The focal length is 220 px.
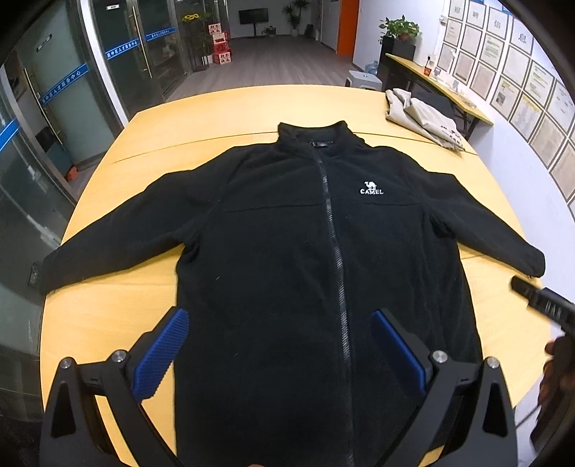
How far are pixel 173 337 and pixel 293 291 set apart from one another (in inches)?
9.36

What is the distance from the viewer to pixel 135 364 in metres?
0.060

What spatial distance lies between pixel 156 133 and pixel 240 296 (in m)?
0.622

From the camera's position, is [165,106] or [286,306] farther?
[165,106]

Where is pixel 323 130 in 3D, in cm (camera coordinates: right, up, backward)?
(11.0, 29.4, -49.5)

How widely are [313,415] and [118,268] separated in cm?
41.4

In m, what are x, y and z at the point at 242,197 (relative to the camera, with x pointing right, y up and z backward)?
(-0.071, 0.093, -0.405)

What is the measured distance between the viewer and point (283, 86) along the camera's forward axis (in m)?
0.701

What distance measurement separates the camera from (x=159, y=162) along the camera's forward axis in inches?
19.17

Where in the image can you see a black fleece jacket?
(306, 252)

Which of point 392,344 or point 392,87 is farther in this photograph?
point 392,87

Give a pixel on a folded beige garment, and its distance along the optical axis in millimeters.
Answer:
(421,119), 523 millimeters

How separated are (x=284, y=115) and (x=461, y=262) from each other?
597 millimetres

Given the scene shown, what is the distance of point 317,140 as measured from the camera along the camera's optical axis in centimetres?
48.2

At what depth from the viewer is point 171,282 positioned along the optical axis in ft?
1.082

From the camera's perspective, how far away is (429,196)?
405 mm

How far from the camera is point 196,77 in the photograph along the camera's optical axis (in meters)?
2.937

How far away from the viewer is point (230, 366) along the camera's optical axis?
0.863 ft

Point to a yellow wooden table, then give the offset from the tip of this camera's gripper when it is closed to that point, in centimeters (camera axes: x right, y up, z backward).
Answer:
(108, 316), offset (-31.4, -9.3, -16.5)

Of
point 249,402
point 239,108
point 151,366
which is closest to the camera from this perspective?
point 151,366
